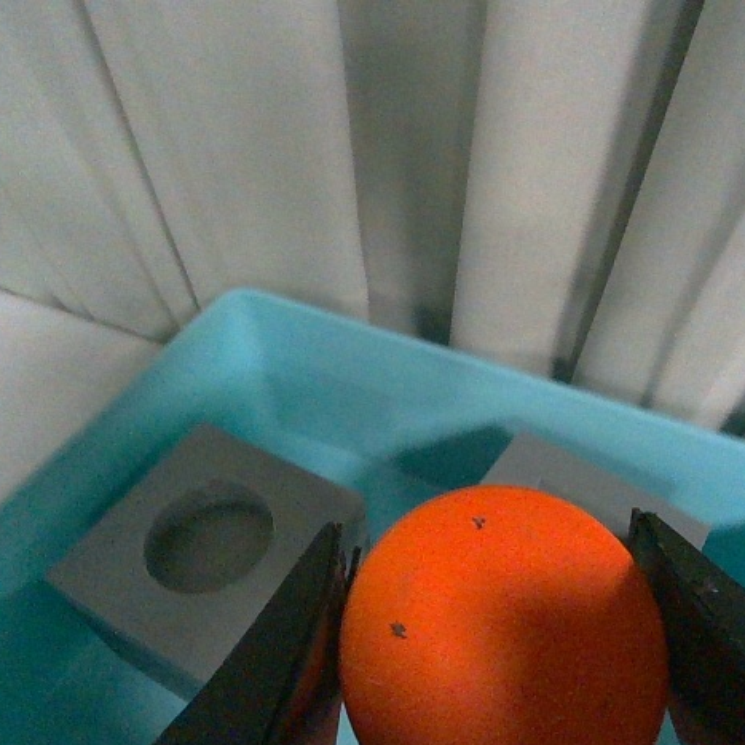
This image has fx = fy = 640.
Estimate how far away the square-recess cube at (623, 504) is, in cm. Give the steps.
Real size ≈ 9.0 cm
Endpoints: (499, 455), (705, 537)
Apparent size = √((705 - 499)² + (537 - 455)²) = 222 px
Depth = focal length · real size / apparent size = 640 · 9.0 / 222 = 25.9 cm
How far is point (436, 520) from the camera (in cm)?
8.9
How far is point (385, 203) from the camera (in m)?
0.301
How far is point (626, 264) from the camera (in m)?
0.253
